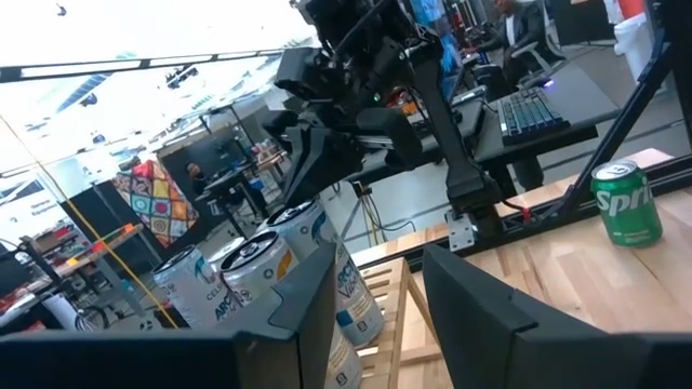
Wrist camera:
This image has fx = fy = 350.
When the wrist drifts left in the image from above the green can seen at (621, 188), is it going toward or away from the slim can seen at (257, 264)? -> Toward.
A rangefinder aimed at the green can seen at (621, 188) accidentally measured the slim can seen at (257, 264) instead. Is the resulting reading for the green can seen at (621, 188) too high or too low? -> Too low.
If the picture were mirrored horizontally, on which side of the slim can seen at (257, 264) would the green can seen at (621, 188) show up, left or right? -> Left.
